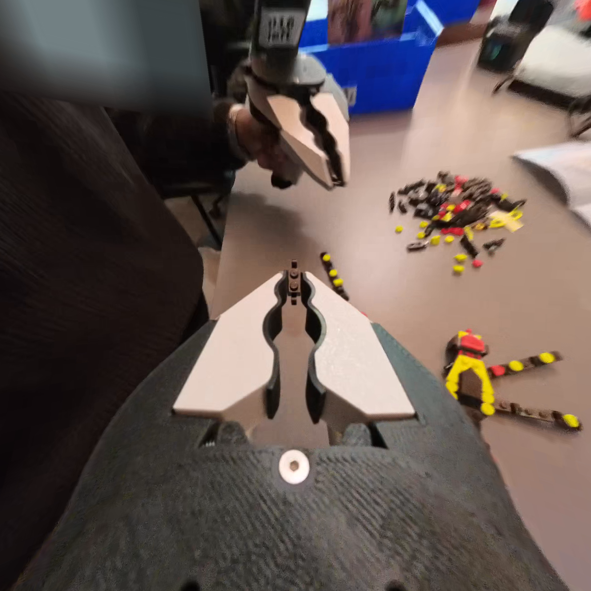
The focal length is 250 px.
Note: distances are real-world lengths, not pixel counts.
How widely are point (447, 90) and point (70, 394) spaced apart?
0.750 m

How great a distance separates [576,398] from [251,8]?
1.127 m

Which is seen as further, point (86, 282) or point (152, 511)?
point (86, 282)

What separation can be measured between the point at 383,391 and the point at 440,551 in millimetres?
33

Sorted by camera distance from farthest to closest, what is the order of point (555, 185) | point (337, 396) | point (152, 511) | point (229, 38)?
point (229, 38), point (555, 185), point (337, 396), point (152, 511)

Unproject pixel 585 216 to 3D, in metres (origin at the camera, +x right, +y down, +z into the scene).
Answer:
(0.331, -0.090, 0.283)

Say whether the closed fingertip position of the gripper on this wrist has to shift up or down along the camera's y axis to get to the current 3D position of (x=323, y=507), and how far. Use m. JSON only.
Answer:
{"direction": "down", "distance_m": 0.052}

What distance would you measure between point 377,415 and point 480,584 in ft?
0.098

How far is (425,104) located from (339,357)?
602 mm

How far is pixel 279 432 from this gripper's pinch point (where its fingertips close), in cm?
13.9

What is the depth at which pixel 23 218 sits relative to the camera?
0.564ft

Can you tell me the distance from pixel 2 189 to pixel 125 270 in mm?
93

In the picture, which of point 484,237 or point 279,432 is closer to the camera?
point 279,432

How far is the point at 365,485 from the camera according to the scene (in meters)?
0.047

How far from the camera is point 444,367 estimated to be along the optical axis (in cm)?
21.3

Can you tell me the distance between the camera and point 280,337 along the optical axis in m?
0.251

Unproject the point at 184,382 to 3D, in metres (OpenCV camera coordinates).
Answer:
(-0.032, 0.025, 0.071)

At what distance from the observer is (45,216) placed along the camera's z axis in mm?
185

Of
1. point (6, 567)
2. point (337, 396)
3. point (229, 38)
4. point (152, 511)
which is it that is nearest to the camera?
point (152, 511)

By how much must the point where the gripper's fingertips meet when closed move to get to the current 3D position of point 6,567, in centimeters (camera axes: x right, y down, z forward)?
(-19.1, 19.4, 1.1)

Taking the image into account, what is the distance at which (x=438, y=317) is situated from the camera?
243 mm

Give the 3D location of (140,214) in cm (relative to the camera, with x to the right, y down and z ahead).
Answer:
(-16.8, -8.8, 26.8)

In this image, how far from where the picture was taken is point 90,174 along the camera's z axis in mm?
215

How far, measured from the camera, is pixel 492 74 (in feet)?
1.682

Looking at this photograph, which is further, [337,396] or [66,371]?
[66,371]

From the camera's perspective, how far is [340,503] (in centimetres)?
4.5

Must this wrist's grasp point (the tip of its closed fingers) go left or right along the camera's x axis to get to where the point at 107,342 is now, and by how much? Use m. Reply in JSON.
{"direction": "left", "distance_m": 0.161}
